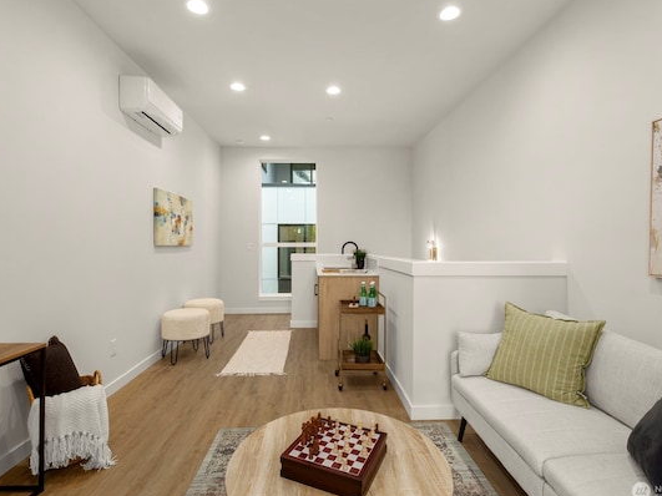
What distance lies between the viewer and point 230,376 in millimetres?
3305

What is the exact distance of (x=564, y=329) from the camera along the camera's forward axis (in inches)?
75.1

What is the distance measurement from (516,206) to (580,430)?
1.99 meters

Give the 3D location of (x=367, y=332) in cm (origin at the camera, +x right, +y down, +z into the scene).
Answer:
(33, 78, 328)

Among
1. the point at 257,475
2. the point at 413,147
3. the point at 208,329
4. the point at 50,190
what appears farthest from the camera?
the point at 413,147

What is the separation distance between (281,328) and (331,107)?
311cm

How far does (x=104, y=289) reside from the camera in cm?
282

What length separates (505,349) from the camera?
6.86ft

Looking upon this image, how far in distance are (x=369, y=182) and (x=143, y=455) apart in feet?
17.1

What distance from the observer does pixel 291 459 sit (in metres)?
1.21

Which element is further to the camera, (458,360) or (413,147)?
(413,147)

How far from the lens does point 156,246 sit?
370 cm

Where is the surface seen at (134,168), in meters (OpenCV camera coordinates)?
(-1.83, -0.74, 3.25)

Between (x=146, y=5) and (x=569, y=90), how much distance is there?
302 centimetres

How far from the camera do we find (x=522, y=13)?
8.51 feet

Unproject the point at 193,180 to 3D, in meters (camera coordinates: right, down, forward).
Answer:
(-1.89, -0.93, 4.81)

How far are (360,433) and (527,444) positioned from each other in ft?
2.32

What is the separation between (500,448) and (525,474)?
0.20 meters

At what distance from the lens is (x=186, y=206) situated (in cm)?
445

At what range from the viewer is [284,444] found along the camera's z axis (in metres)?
1.42

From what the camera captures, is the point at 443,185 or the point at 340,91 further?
the point at 443,185

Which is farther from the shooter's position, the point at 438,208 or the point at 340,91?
the point at 438,208

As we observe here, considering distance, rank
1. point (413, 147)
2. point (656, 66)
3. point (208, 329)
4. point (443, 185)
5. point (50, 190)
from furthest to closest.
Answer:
point (413, 147)
point (443, 185)
point (208, 329)
point (50, 190)
point (656, 66)
